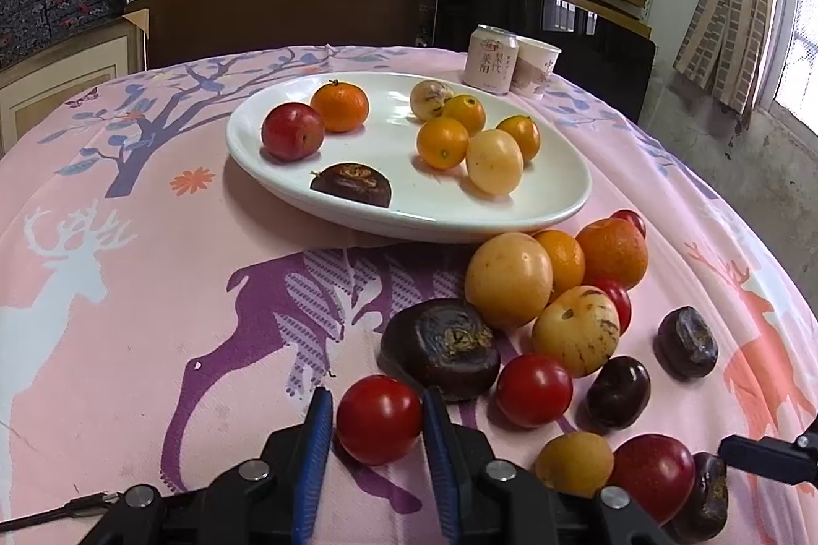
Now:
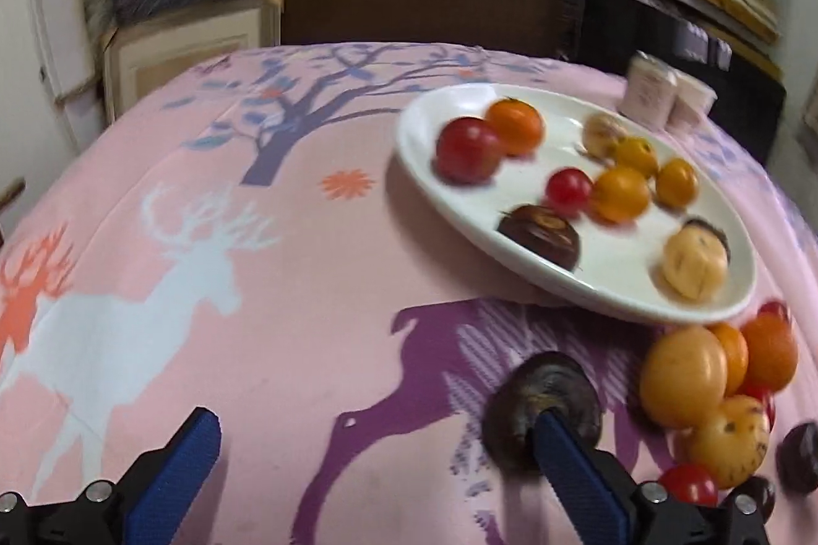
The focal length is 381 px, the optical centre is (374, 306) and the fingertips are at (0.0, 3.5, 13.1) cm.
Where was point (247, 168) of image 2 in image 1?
[110, 183]
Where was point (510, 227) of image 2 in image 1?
[320, 183]
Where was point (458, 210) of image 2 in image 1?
[279, 181]
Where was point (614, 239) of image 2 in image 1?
[439, 182]
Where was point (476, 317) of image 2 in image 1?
[302, 265]
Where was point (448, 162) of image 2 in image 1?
[272, 144]
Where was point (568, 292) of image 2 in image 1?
[381, 226]
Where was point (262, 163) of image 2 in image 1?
[123, 176]
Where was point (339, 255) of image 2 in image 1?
[185, 238]
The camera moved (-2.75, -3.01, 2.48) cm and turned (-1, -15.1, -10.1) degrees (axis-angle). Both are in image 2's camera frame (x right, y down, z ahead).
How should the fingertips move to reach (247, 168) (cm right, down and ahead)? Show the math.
Match in image 1: (110, 183)
Lens distortion: too large to triangulate
Depth ≈ 24.5 cm
Right of the camera ≈ -9.0 cm
Down from the camera ≈ -9.7 cm
Offset = (right, down, depth) − fingertips = (-9.0, -9.7, 24.5) − (0.0, 3.5, 13.1) = (-9.0, -13.2, 11.4) cm
Would closing now pinch that exact spot? no
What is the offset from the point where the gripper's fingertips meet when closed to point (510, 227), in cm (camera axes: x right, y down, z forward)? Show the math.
Match in image 1: (320, 183)
Lens distortion: too large to triangulate
Depth ≈ 15.7 cm
Right of the camera ≈ 6.0 cm
Down from the camera ≈ -3.5 cm
Offset = (right, down, depth) − fingertips = (6.0, -3.5, 15.7) − (0.0, 3.5, 13.1) = (6.0, -7.0, 2.6) cm
Would closing now pinch that exact spot? no
